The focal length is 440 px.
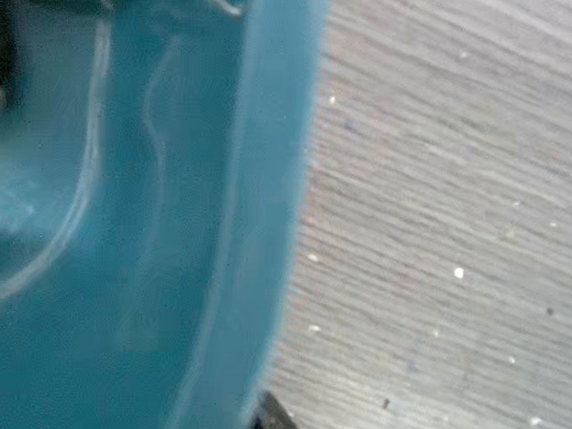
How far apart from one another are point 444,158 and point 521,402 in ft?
0.186

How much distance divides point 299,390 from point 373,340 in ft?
0.064

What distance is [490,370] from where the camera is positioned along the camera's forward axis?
0.406ft

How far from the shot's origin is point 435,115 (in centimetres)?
11.1

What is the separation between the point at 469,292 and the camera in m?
0.119

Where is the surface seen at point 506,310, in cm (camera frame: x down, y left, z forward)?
(1.9, -4.8, 12.3)

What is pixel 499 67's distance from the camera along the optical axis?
0.375 feet

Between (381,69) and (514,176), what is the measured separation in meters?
0.039

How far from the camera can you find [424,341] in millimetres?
117

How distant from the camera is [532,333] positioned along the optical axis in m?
0.126

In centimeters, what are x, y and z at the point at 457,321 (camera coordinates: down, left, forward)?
(2.2, -3.6, 11.9)

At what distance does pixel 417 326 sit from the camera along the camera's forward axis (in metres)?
0.116

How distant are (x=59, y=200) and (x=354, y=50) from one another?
0.229 ft

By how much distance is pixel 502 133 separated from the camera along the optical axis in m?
0.117

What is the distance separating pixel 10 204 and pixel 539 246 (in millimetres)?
118

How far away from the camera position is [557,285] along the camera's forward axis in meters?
0.127

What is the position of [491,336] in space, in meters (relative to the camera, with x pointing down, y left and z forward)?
(0.025, -0.044, 0.123)

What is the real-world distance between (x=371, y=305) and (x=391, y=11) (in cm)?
6.1
